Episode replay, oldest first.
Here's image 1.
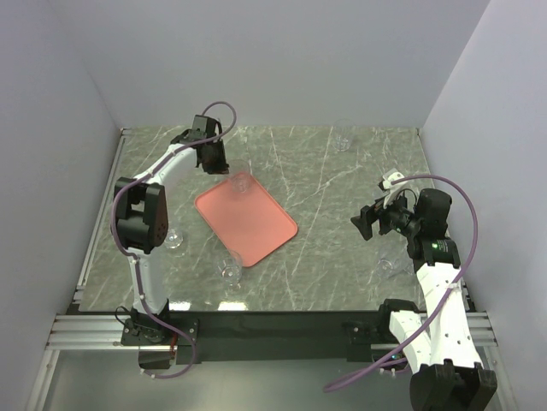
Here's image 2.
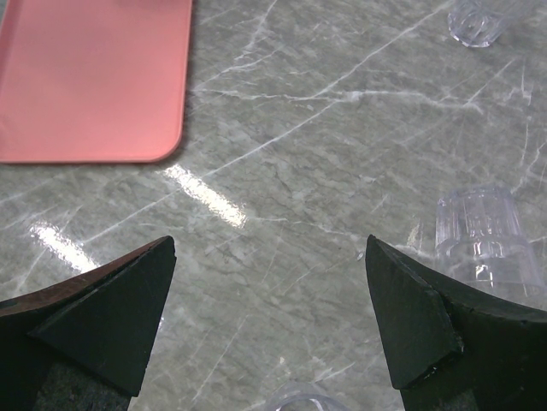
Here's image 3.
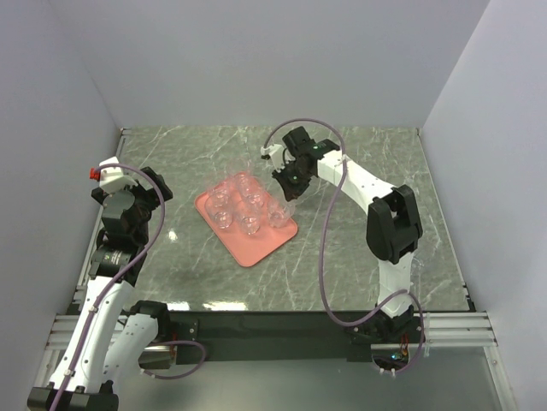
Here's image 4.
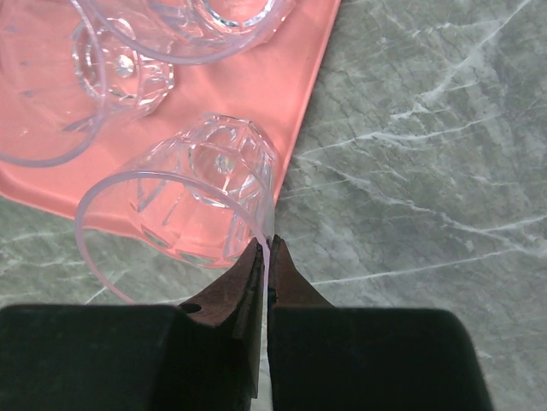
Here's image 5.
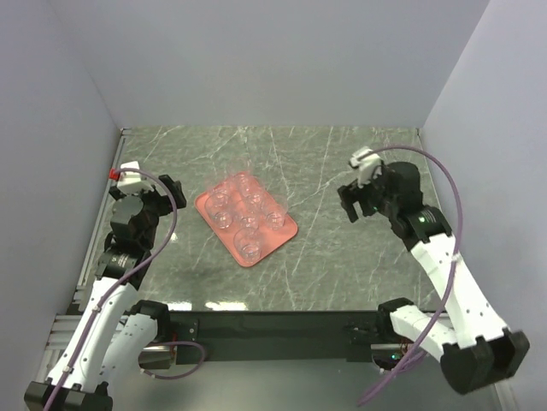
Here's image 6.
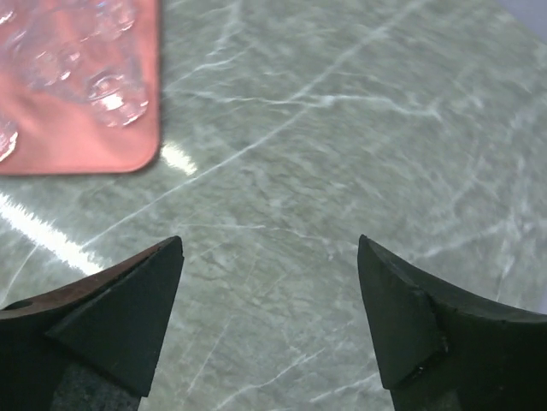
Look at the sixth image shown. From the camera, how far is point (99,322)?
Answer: By my estimate, point (99,322) is 3.2 inches from the camera.
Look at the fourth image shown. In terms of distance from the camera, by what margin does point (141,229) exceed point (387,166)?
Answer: Taking point (387,166) as the reference, point (141,229) is farther away by 1.7 inches.
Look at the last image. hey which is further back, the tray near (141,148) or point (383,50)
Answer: Of the tray near (141,148) and point (383,50), the one with the larger depth is point (383,50).
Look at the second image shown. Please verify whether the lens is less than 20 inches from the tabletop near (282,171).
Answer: Yes
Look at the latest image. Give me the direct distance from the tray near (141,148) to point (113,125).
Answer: Point (113,125) lies at a distance from the tray near (141,148) of about 1.5 inches.
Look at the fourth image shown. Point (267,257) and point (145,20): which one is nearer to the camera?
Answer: Measured from the camera, the closer of point (267,257) and point (145,20) is point (267,257).
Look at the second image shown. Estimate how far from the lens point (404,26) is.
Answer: The distance between the lens and point (404,26) is 16.6 inches.
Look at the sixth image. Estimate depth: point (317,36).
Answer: Along the camera's viewing axis, point (317,36) is 16.1 inches out.
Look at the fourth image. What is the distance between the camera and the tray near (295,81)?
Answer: In camera coordinates, the tray near (295,81) has a depth of 8.0 inches.
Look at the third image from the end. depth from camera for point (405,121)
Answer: Point (405,121) appears at a camera distance of 8.2 inches.
